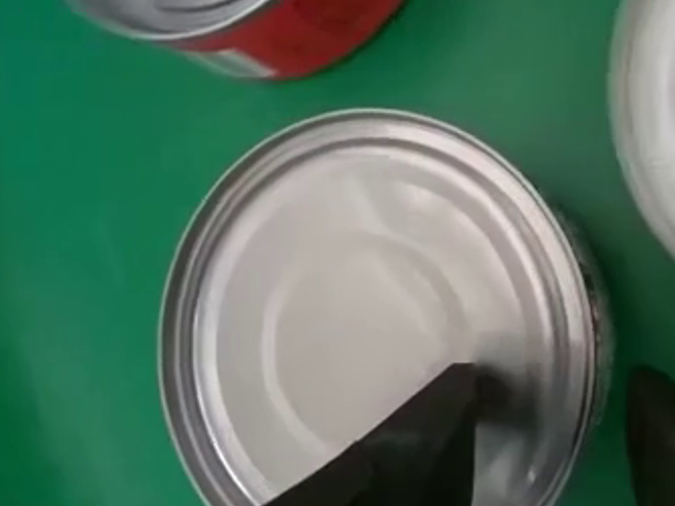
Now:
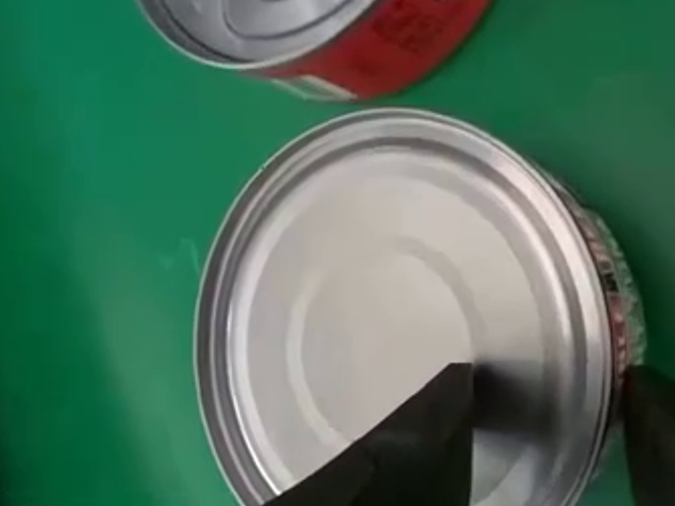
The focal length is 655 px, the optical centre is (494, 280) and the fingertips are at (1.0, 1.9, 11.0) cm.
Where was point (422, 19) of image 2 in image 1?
[341, 1]
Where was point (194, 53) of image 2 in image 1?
[107, 21]
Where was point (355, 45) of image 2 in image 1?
[274, 22]
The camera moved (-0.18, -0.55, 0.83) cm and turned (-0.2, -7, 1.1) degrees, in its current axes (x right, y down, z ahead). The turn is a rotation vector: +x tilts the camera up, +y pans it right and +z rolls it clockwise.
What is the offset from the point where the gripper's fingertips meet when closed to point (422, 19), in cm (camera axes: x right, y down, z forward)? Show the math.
Same point in image 1: (341, 1)
Lens distortion: small, but the point shifts too little to triangulate reliably
Depth by eye ≈ 12.5 cm
Right of the camera = (x - centre x) × depth / focal length = (422 - 494) × 12.5 / 655 = -1.4 cm
Down from the camera = (y - centre y) × depth / focal length = (19 - 280) × 12.5 / 655 = -5.0 cm
From the fingertips = (right, down, depth) - fingertips = (-1.4, -5.0, 12.5) - (1.0, 1.9, 11.0) = (-2.4, -6.9, 1.5) cm
Is that point where the fingertips would close? no
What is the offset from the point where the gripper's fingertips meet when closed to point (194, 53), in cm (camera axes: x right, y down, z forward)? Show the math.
Same point in image 1: (107, 21)
Lens distortion: small
Corrected for the turn = (107, 21) rotated by (0.2, 7, -1.1) degrees = (203, 41)
Parallax in y = 41 - 53 = -12 px
Pixels from centre = 41 - 280 = -239 px
Depth = (focal length × move down - pixels from centre × move ahead) / parallax = (655 × (-0.55) - (-239) × 0.83) / (-12) = (-360.25 - (-198.37)) / (-12) = -161.88 / (-12) = 13.5 cm
Right of the camera = (x - centre x) × depth / focal length = (194 - 494) × 13.5 / 655 = -6.2 cm
Down from the camera = (y - centre y) × depth / focal length = (53 - 280) × 13.5 / 655 = -4.7 cm
From the fingertips = (right, down, depth) - fingertips = (-6.2, -4.7, 13.5) - (1.0, 1.9, 11.0) = (-7.2, -6.6, 2.5) cm
Is that point where the fingertips would close? no
